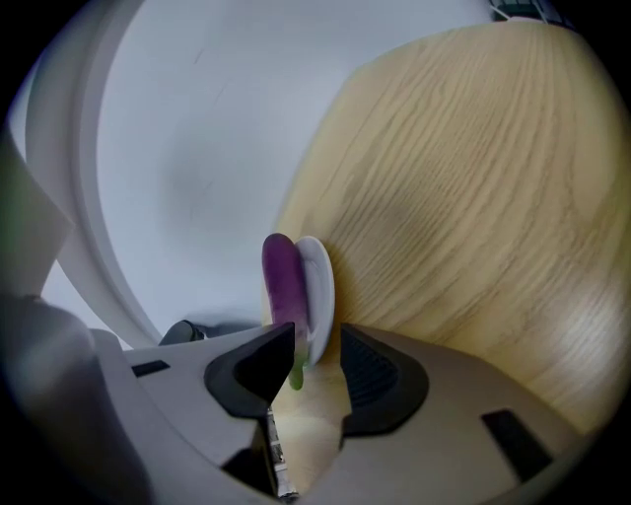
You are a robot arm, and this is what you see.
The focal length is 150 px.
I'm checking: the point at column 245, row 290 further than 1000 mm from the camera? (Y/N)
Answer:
N
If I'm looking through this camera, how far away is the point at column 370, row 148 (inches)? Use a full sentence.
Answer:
The point at column 370, row 148 is at a depth of 5.2 in.
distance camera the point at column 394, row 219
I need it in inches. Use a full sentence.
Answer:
The point at column 394, row 219 appears at a camera distance of 3.9 in.
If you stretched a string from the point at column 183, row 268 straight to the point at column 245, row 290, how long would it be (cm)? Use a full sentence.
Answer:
The point at column 183, row 268 and the point at column 245, row 290 are 26.8 cm apart.
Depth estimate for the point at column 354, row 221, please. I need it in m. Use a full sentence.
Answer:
The point at column 354, row 221 lies at roughly 0.135 m from the camera.
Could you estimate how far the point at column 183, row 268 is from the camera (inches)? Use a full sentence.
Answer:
Along the camera's viewing axis, the point at column 183, row 268 is 17.4 in out.
